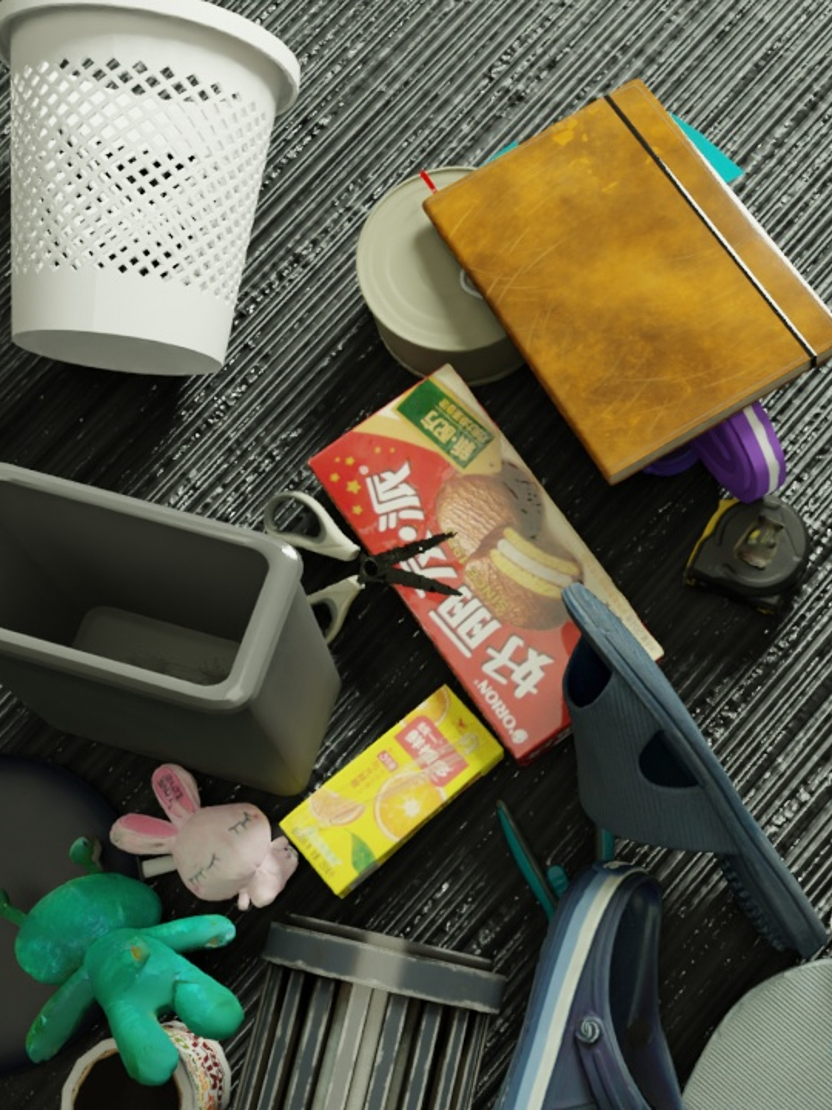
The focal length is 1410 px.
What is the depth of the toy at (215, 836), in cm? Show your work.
Edges: (124, 814), (270, 904)
Physical span ≈ 10.4 cm
Apparent span = √((270 - 124)² + (904 - 814)²) = 172 px
Distance from the camera = focal length · physical span / apparent span = 1410 · 10.4 / 172 = 85.3 cm
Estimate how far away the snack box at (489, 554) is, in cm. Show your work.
Edges: (349, 430), (565, 732)
Physical span ≈ 23.6 cm
Apparent span = √((565 - 349)² + (732 - 430)²) = 371 px
Distance from the camera = focal length · physical span / apparent span = 1410 · 23.6 / 371 = 89.7 cm
